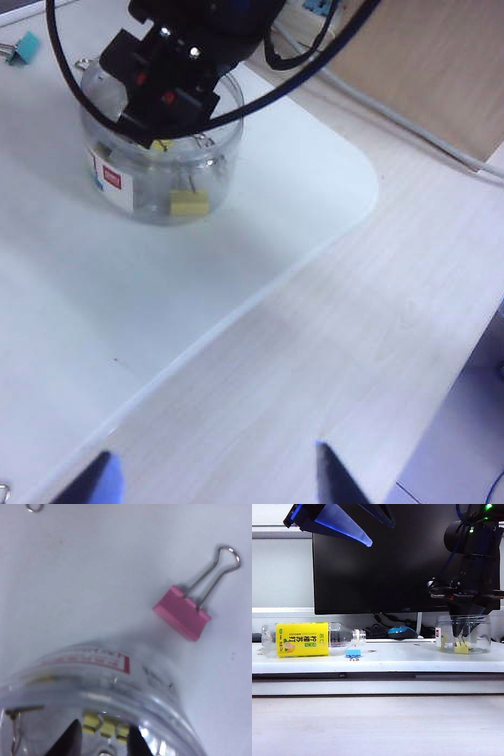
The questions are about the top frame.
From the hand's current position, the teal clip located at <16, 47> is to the left.
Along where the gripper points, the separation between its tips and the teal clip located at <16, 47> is 13.2in.
